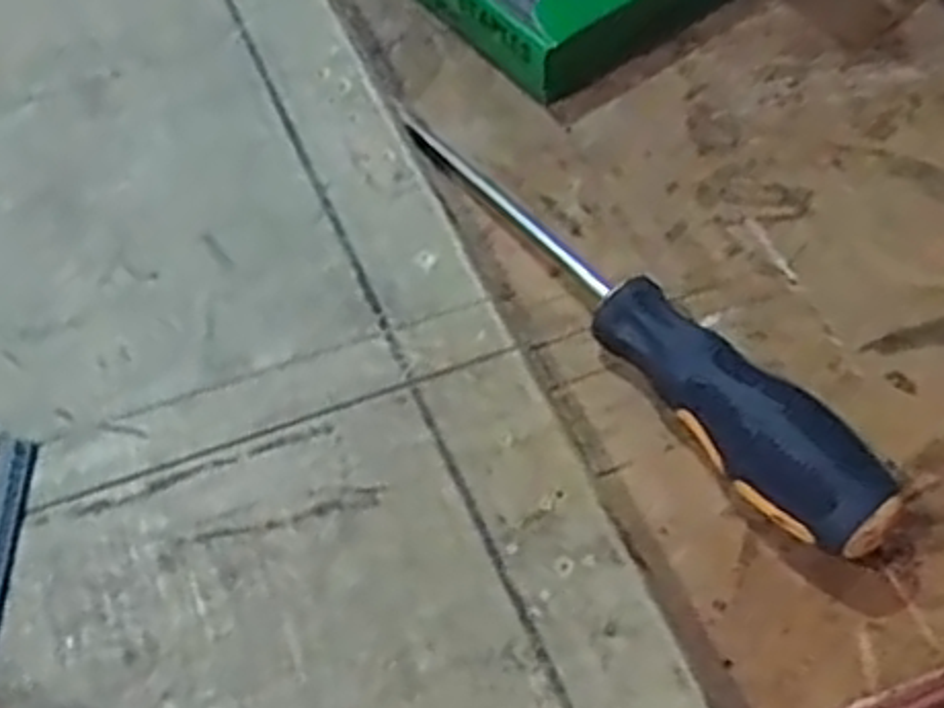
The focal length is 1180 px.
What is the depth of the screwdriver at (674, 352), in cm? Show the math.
Edges: (419, 123), (853, 557)
Actual size across the line of sight ≈ 19.2 cm
Size in pixels = sqrt((853 - 419)^2 + (557 - 123)^2) = 614 px
Distance from the camera = focal length * actual size / size in pixels = 1180 * 19.2 / 614 = 36.9 cm
